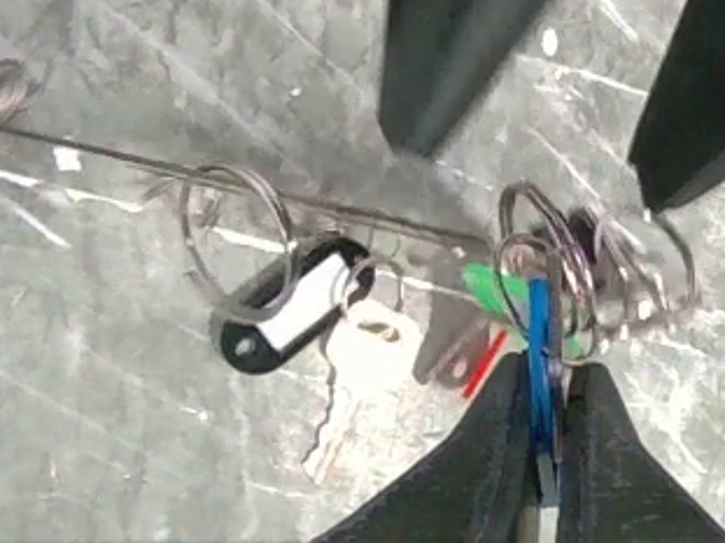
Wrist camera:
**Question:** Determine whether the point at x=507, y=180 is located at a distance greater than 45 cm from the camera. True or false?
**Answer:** False

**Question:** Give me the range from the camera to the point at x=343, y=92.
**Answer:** Roughly 29.6 cm

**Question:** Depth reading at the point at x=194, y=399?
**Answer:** Roughly 29.1 cm

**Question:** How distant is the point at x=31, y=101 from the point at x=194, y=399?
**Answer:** Roughly 8.7 cm

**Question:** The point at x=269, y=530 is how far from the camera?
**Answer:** Roughly 30.0 cm

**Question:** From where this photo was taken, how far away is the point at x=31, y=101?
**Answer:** Roughly 27.3 cm

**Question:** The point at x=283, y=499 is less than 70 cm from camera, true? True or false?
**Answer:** True

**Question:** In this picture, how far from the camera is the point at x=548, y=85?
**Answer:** Roughly 31.4 cm

